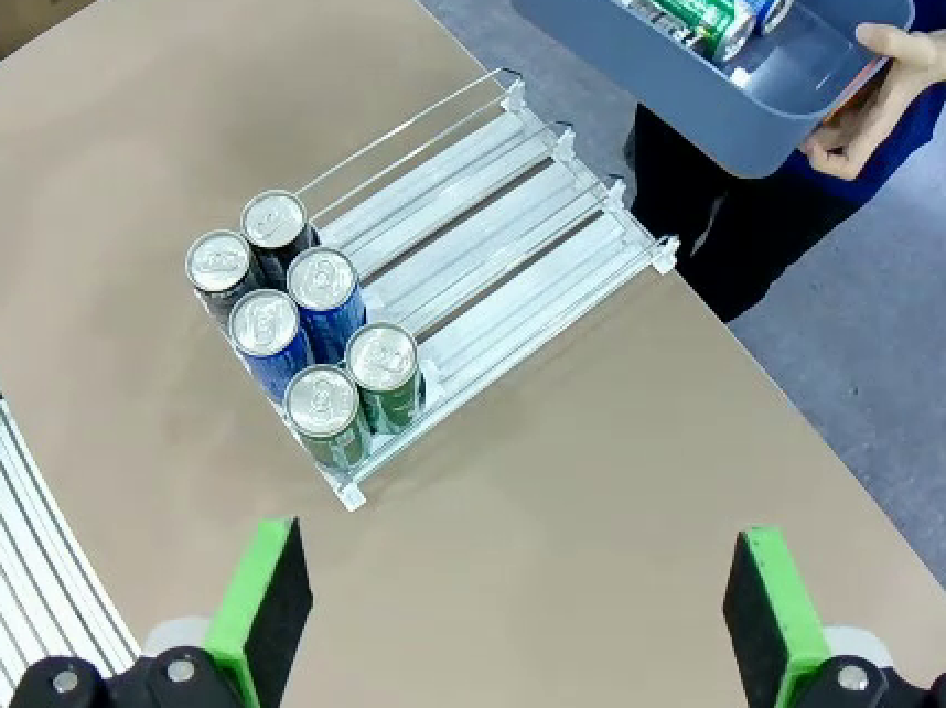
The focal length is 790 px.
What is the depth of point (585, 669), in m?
0.61
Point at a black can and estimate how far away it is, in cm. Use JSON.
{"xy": [276, 230], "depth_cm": 59.3}
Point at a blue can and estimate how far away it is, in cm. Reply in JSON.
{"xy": [267, 336], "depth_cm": 54.6}
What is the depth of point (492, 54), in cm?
192.7
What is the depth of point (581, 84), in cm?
192.4
